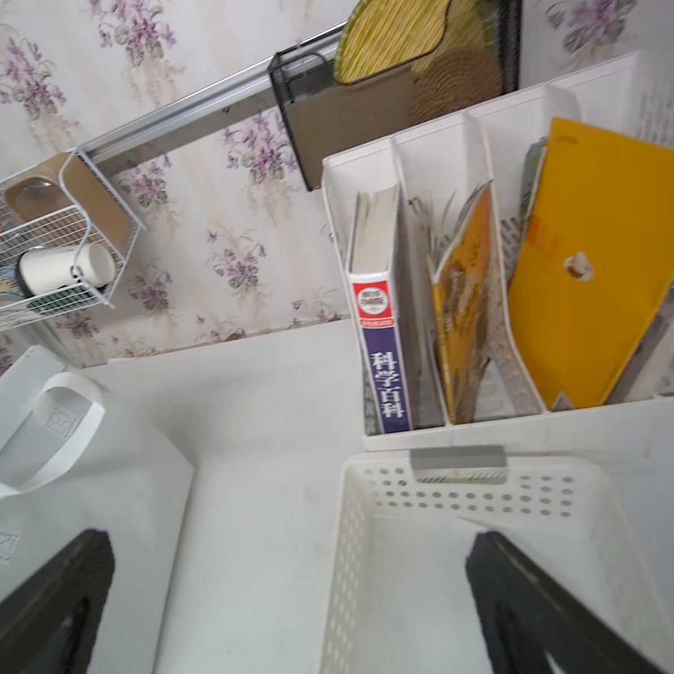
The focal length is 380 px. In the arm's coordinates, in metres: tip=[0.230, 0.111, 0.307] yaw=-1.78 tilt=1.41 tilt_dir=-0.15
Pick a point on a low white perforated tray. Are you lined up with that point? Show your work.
Low white perforated tray: pixel (342, 556)
Going straight down, the gripper lands: below the image
Offset right in the image: about -0.037 m
Offset up in the image: about 0.111 m
Image right, in the arm's axes = (cos(yaw), sin(yaw)) = (cos(-1.78), sin(-1.78)) = (-0.208, -0.978)
Image up, in the arm's axes = (-sin(yaw), cos(yaw)) = (0.978, -0.208)
Move = offset right * image right + offset up * image up = -0.037 * (-0.208, -0.978) + 0.111 * (0.978, -0.208) = (0.116, 0.013) m
Goal = tip + move = (0.230, 0.111) + (0.116, 0.013) = (0.346, 0.124) m
Distance to move = sqrt(0.116^2 + 0.013^2) = 0.117 m
Lined up (within 0.02 m)? 0.117 >= 0.02, so no
